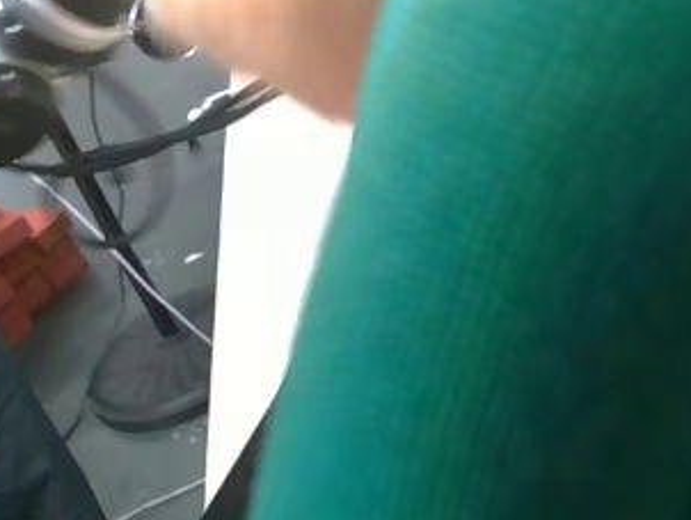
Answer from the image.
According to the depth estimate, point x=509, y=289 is 2 inches from the camera.
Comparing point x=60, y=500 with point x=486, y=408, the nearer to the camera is point x=486, y=408.
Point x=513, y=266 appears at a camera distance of 2 inches.
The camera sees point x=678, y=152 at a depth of 2 inches.
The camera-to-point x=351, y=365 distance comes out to 2 inches.
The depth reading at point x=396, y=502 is 2 inches.
